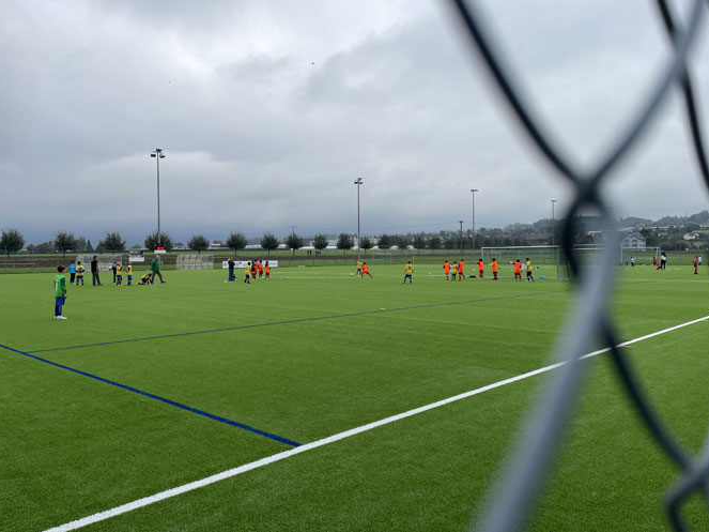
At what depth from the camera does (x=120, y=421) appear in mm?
6119

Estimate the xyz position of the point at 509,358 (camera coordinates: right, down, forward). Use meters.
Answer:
(2.59, 1.54, 9.40)

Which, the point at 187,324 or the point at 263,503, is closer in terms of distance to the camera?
the point at 263,503

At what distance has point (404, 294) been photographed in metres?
22.7

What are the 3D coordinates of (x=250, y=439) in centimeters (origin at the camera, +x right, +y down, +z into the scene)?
(-101, 169, 548)

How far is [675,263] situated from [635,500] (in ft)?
210

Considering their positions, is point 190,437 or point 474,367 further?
point 474,367

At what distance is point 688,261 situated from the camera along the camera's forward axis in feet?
199

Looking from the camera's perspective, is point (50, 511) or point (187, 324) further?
point (187, 324)

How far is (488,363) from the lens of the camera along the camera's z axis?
8.95m

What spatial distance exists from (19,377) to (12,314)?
1024 centimetres

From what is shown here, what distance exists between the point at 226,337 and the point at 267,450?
23.0 feet

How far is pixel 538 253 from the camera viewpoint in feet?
145

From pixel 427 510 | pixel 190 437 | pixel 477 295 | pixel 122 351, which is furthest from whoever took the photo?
pixel 477 295

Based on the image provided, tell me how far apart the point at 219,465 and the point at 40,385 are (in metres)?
4.39

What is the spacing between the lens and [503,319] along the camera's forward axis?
14.5 meters

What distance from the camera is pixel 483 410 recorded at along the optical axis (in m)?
6.36

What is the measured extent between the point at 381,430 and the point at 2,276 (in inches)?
1892

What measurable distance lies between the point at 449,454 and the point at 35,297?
23.3 m

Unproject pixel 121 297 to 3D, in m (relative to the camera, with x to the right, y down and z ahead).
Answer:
(-9.57, 1.28, 23.09)

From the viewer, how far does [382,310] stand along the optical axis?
16640mm

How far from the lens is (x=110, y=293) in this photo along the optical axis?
24.9 metres

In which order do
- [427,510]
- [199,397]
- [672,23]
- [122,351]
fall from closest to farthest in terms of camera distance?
[672,23] < [427,510] < [199,397] < [122,351]
